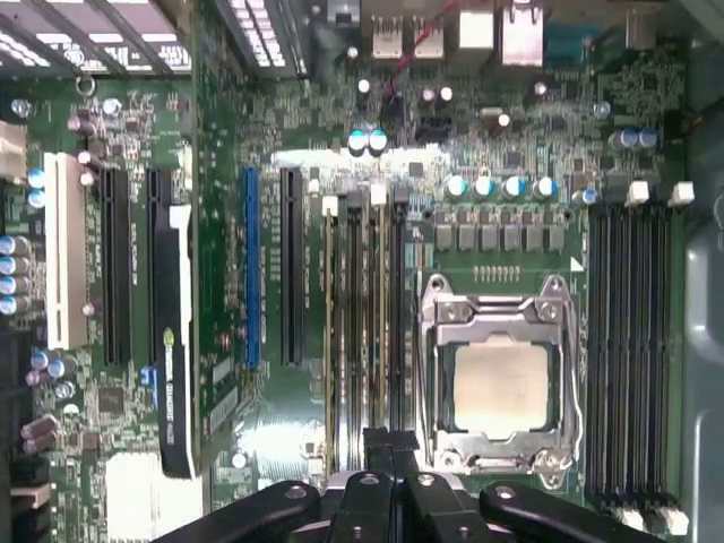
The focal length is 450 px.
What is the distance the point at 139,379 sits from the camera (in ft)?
0.690

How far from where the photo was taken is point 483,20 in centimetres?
18.0

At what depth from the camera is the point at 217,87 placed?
0.156m

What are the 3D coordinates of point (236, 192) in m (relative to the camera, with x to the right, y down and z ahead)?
(-0.050, -0.035, 0.182)

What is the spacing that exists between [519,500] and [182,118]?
0.203 meters

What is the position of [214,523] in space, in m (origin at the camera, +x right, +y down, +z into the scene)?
(-0.029, 0.049, 0.090)

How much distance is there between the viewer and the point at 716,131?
0.194m

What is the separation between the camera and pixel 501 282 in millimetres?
210

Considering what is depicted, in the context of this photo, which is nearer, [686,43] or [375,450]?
[375,450]

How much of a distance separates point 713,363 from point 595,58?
0.490ft

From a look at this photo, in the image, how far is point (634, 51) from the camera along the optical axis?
0.617 feet

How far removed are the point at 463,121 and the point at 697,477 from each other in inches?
7.85

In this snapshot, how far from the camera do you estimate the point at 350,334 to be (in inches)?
8.22

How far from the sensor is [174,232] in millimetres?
139

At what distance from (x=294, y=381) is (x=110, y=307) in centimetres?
9.0

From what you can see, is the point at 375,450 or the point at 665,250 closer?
the point at 375,450

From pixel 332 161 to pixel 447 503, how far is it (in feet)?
0.510

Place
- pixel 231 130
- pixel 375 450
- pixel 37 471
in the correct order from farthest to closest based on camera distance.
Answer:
pixel 37 471, pixel 231 130, pixel 375 450

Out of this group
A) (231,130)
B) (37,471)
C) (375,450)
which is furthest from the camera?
(37,471)

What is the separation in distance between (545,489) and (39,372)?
0.792 ft

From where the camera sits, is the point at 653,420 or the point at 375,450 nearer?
the point at 375,450

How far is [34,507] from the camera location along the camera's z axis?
0.667 feet

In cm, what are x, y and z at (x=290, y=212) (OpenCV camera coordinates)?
(-3.1, -3.0, 20.2)
